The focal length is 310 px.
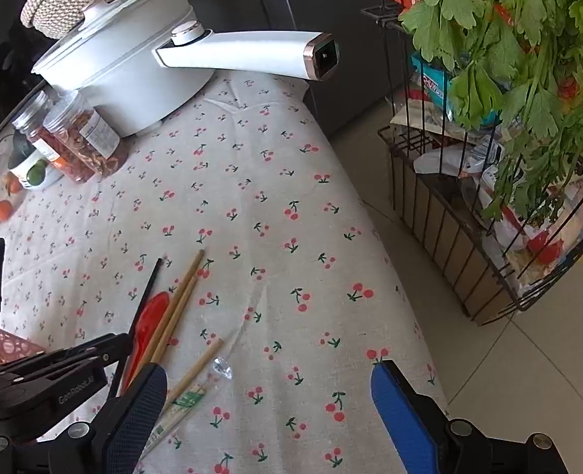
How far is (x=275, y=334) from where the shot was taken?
0.21 meters

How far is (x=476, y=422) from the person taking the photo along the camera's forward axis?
378 millimetres

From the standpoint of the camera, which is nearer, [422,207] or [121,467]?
[121,467]

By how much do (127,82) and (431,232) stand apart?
453 millimetres

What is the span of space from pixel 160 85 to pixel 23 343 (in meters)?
0.34

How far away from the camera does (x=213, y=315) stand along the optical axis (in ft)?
0.74

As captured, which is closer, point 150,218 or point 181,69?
point 150,218

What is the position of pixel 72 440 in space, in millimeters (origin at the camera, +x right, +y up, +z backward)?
(-57, -50, -53)

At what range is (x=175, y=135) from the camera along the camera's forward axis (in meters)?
0.36

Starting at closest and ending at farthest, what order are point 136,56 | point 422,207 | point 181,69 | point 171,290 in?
point 171,290 < point 136,56 < point 181,69 < point 422,207

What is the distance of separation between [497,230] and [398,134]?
187 millimetres

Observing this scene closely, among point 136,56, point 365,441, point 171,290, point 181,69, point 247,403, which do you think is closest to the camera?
point 365,441

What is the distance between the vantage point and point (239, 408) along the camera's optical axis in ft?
0.60

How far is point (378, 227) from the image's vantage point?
581mm

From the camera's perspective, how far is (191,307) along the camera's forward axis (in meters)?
0.23

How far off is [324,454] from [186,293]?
6.27 inches

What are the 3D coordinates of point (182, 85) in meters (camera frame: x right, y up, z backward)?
(-0.135, 0.200, -0.354)

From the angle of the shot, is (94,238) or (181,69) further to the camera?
(181,69)

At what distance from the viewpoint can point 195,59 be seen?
0.903 ft

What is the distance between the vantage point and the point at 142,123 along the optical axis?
36.1 centimetres

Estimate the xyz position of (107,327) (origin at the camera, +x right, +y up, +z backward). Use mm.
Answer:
(-168, -79, -243)

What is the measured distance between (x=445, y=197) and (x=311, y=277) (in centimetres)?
23.0

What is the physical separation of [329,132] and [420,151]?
343mm
